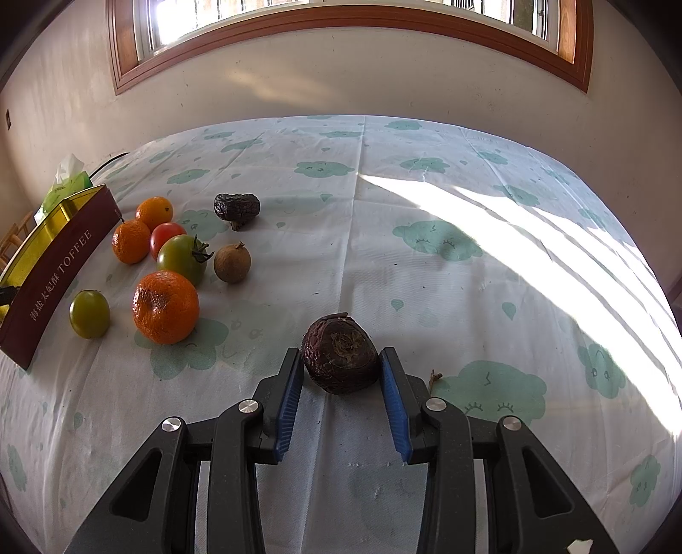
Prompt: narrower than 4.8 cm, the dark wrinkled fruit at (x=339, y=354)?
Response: Yes

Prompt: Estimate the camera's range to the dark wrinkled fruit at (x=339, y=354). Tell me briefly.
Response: Depth: 10.7 cm.

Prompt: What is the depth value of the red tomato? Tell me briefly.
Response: It's about 16.3 cm away.

